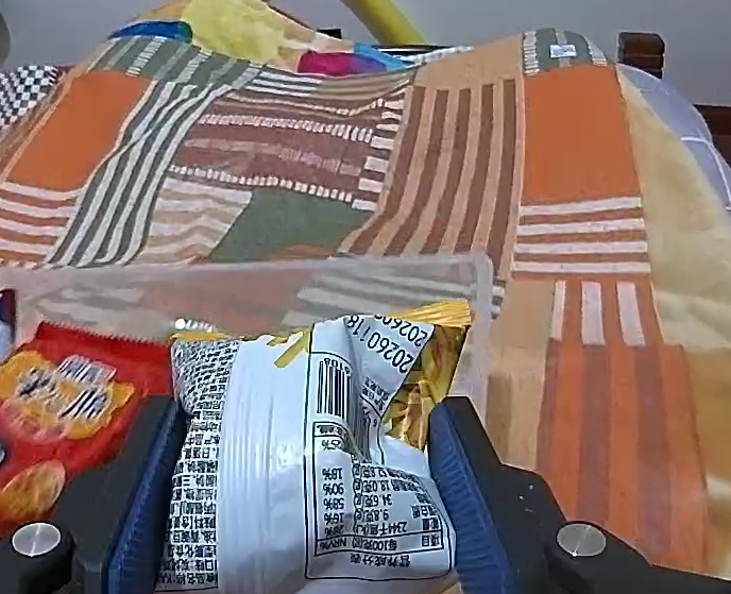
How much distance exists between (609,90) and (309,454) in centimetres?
56.0

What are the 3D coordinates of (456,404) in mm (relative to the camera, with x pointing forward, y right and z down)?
(111, 16, 18)

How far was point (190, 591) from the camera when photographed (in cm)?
8.6

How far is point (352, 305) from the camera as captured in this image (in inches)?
10.48

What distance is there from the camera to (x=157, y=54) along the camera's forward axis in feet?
2.426

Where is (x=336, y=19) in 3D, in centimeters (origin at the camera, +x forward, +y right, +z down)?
(149.0, -6.2, -66.8)

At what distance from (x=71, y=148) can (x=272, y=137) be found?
23.8 cm

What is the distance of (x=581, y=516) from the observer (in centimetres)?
22.6

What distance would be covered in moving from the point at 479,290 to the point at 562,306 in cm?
18.2

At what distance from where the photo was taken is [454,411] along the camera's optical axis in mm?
108

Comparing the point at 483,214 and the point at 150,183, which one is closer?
the point at 483,214

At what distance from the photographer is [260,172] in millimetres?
575

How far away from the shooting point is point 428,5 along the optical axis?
145.6cm

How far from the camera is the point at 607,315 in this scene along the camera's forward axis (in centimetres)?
38.8

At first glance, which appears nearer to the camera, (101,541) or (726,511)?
(101,541)

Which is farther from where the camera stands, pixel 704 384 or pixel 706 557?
pixel 704 384

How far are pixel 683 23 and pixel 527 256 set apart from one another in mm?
1314
